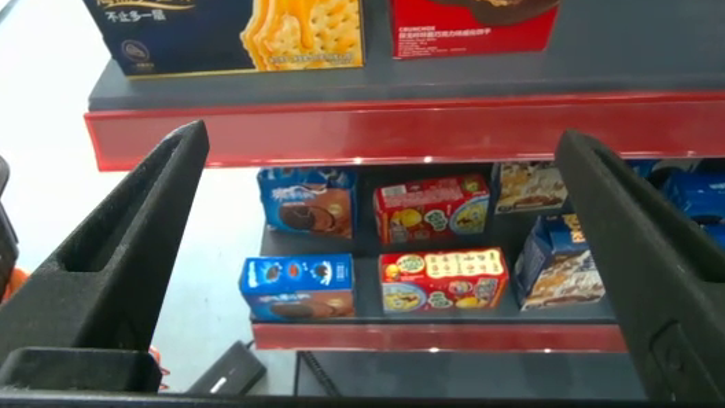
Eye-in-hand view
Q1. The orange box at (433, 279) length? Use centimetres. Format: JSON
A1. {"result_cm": 14.0}

